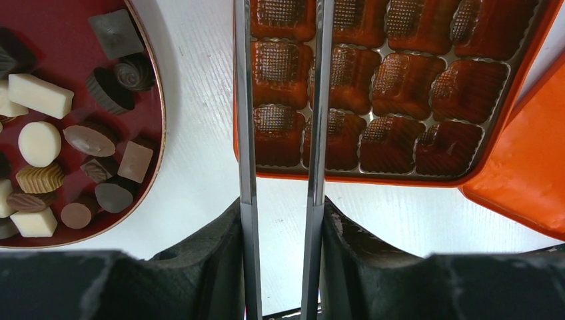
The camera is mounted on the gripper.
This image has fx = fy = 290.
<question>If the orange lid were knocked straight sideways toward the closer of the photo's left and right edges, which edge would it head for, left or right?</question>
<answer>right</answer>
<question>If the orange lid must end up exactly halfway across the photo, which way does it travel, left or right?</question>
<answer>left</answer>
